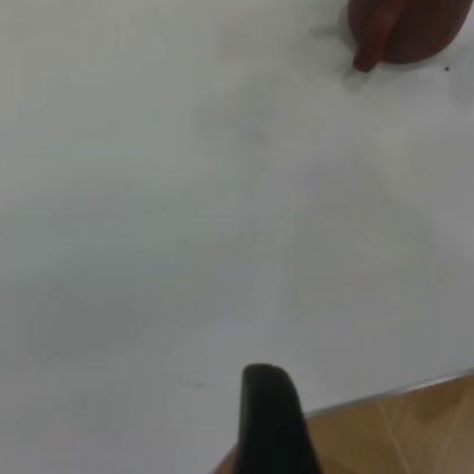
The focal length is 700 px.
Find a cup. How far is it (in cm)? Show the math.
Position in the image: (412, 23)
Opposite edges: (348, 21), (464, 21)
Size in pixels = 464 - 348 = 116 px
Real size ~ 9.0 cm
Distance from the camera = focal length * real size / size in pixels = 700 * 9.0 / 116 = 54.3 cm
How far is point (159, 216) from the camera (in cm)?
54.2
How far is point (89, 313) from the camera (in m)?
0.508
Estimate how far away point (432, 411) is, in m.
1.529
